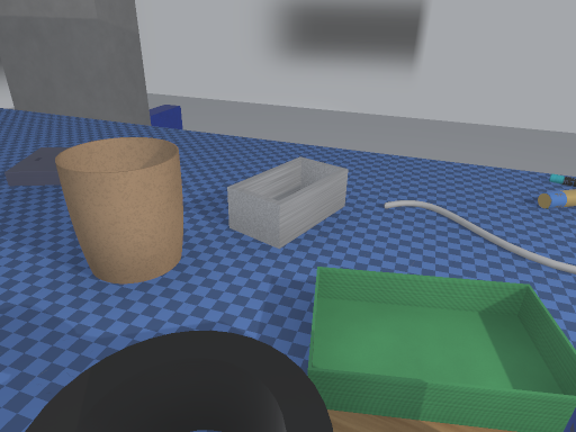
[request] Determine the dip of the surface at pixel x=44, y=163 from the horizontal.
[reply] approximately 2°
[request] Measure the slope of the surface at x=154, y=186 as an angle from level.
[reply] approximately 89°
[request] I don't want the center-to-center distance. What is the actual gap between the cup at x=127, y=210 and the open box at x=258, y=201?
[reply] approximately 4.7cm
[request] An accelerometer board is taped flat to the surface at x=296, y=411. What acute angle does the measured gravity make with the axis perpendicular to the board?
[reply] approximately 0°
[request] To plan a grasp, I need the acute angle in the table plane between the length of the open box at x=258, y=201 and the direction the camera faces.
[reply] approximately 36°
